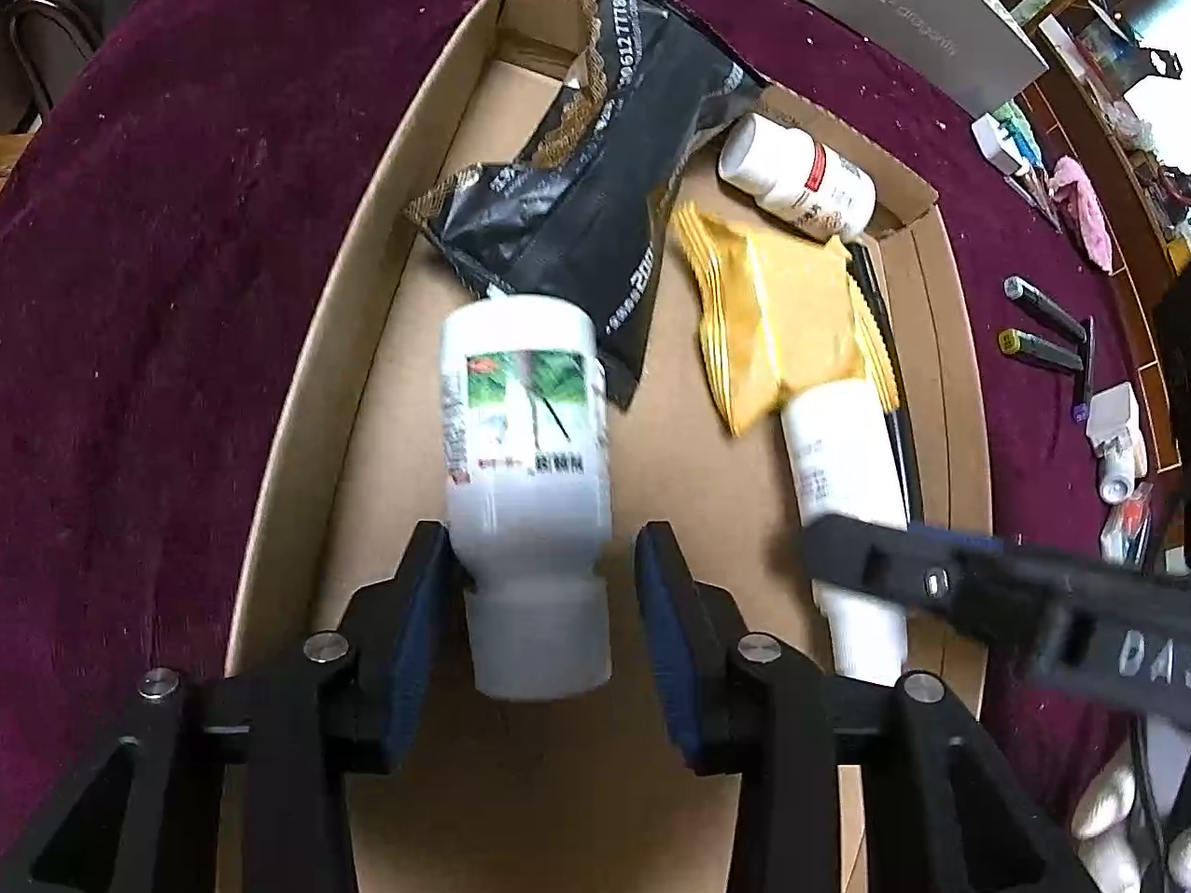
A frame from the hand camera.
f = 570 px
<question>Which of the two, the cardboard box at (537,836) or the yellow snack packet at (780,327), is further from the camera?</question>
<answer>yellow snack packet</answer>
<question>Verify: width of the white pill bottle at (522,373) > 2 centimeters?</question>
<answer>Yes.</answer>
